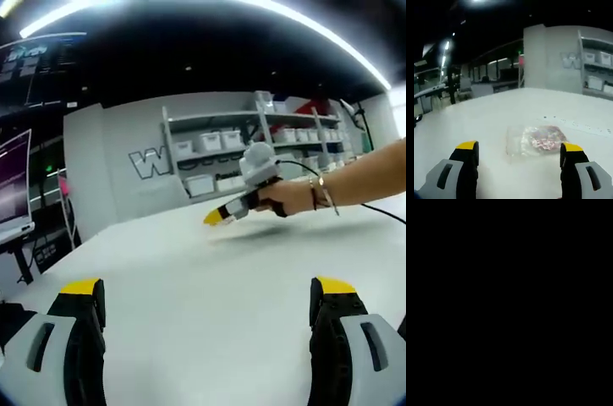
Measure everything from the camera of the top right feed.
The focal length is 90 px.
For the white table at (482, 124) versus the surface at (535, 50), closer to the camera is the white table at (482, 124).
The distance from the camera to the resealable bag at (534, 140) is 0.158 m.
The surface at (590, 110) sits 0.292 m from the camera.
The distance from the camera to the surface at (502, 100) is 0.497 m.
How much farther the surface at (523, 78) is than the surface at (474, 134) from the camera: 2.491 m.
